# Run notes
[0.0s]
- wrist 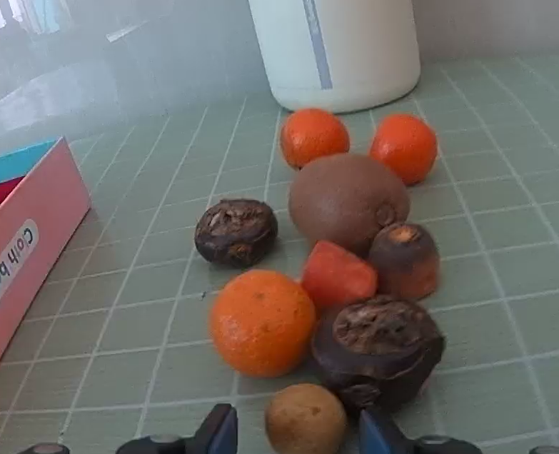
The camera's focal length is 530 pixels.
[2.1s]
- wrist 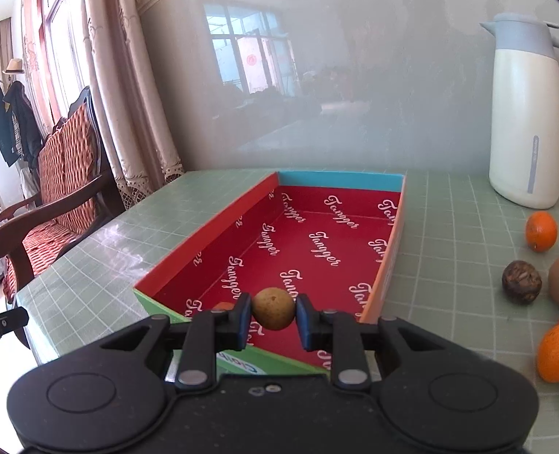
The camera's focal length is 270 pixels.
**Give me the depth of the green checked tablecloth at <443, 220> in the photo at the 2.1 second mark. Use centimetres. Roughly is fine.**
~28 centimetres

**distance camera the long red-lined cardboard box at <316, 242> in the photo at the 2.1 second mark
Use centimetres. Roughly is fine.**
~29 centimetres

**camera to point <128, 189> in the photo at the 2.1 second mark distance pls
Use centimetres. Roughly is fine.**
~69 centimetres

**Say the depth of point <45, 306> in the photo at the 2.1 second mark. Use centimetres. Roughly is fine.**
~27 centimetres

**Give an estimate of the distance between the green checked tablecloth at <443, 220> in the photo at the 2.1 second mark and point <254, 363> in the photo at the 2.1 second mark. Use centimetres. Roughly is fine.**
~27 centimetres

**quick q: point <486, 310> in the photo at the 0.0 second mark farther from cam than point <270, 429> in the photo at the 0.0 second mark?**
Yes

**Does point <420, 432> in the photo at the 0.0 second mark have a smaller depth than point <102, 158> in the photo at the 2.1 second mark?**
Yes

